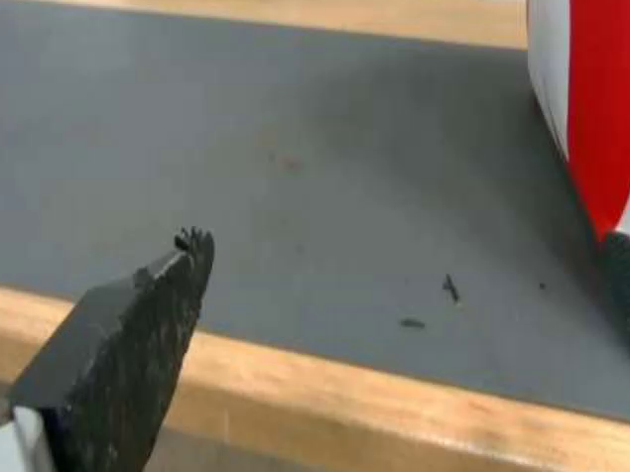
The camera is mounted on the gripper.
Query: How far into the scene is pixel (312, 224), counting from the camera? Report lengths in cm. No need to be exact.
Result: About 26 centimetres
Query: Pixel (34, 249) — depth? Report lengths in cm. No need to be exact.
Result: About 26 centimetres
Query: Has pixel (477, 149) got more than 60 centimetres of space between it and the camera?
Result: No
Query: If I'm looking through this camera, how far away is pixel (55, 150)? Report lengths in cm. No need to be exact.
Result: About 34 centimetres
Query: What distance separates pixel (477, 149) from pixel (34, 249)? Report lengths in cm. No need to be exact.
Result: About 26 centimetres
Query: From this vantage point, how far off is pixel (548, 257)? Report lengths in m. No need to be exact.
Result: About 0.23 metres
